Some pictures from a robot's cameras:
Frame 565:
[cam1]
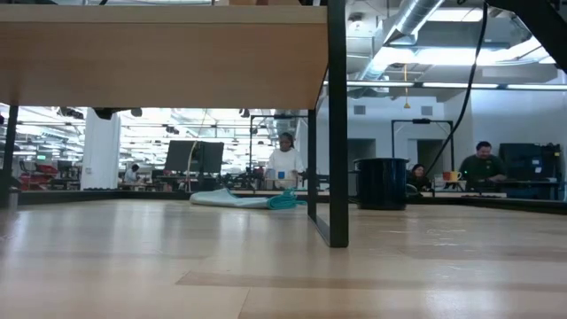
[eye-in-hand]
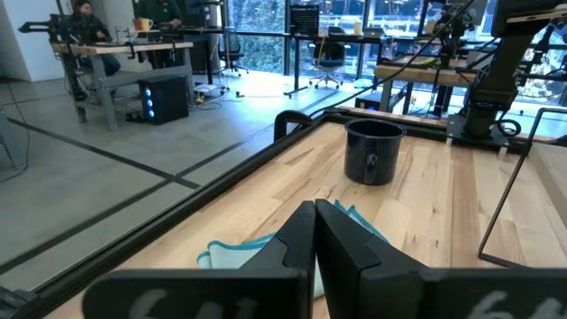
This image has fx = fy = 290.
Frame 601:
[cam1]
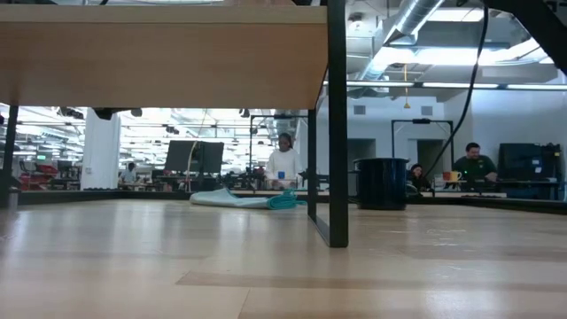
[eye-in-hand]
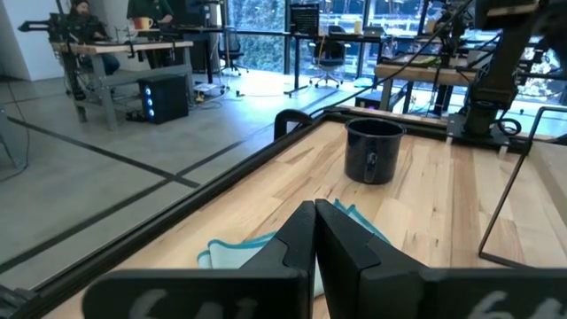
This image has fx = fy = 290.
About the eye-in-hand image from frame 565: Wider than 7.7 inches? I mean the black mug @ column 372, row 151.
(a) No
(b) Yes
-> (a)
